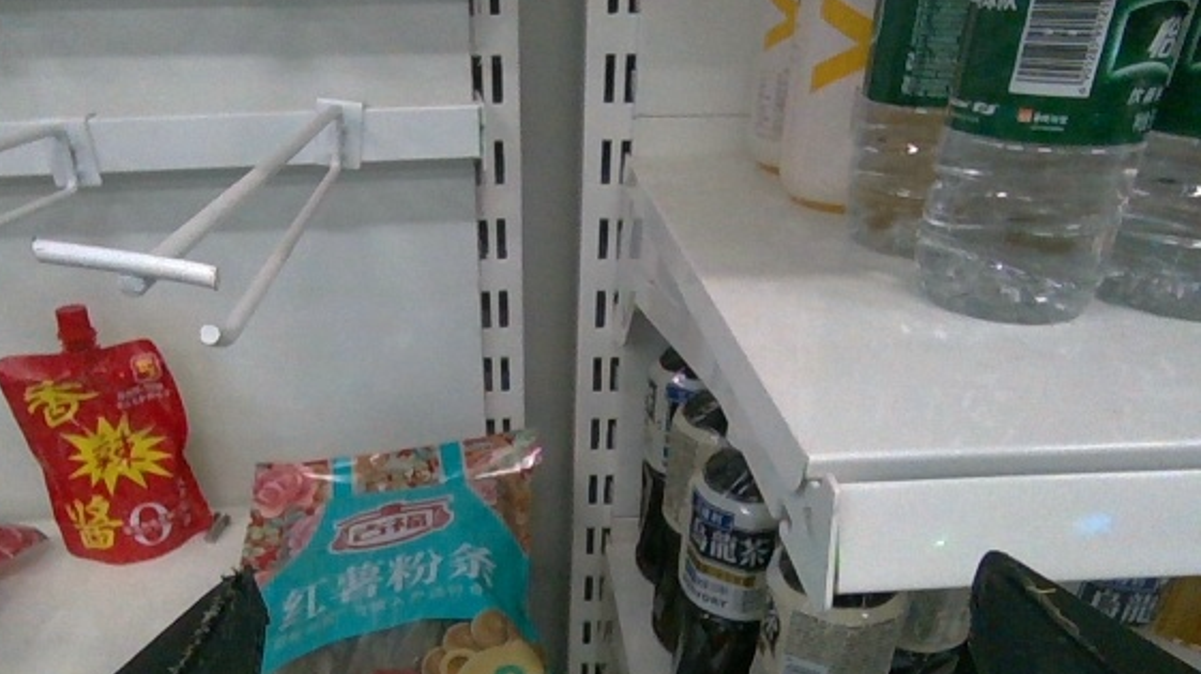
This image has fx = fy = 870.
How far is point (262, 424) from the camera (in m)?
0.60
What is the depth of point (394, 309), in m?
0.57
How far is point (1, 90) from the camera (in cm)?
46.7
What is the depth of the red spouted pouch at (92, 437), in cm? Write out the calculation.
Actual span ≈ 9.1 cm
Edge pixels: (39, 460), (180, 402)
Span in pixels = √((180 − 39)² + (460 − 402)²) = 152 px
Depth = focal length × actual span ÷ span in pixels = 870 × 9.1 ÷ 152 = 52.1 cm
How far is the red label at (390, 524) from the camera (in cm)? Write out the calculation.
Actual span ≈ 7.4 cm
Edge pixels: (335, 538), (451, 509)
Span in pixels = √((451 − 335)² + (538 − 509)²) = 120 px
Depth = focal length × actual span ÷ span in pixels = 870 × 7.4 ÷ 120 = 53.6 cm
